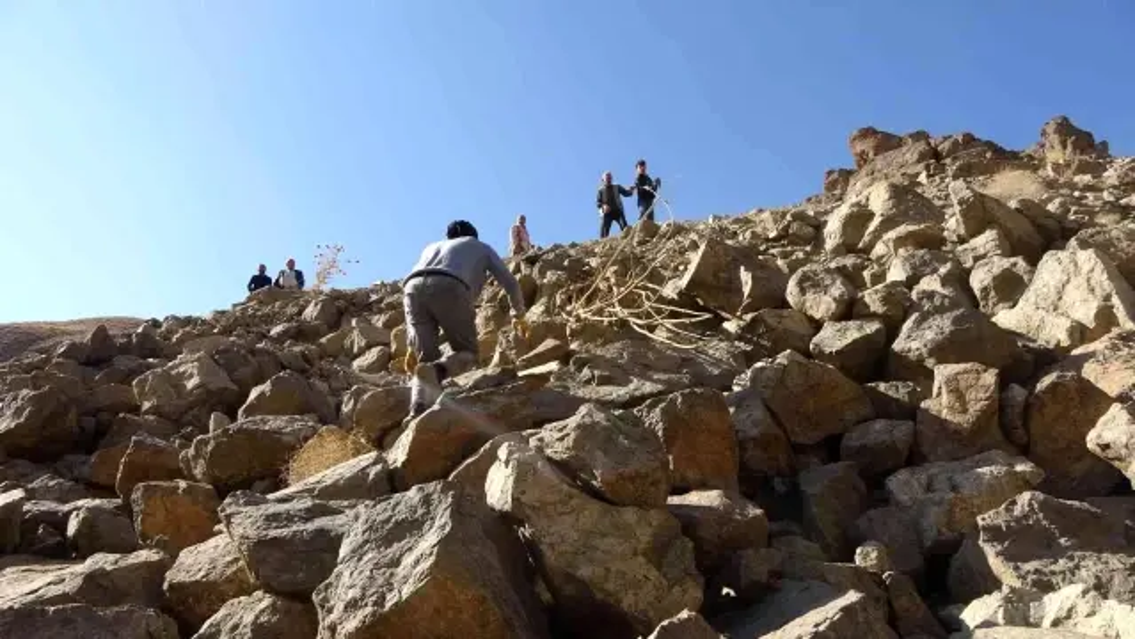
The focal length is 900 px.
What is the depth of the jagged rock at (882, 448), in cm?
428.5
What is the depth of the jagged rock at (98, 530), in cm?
430.1
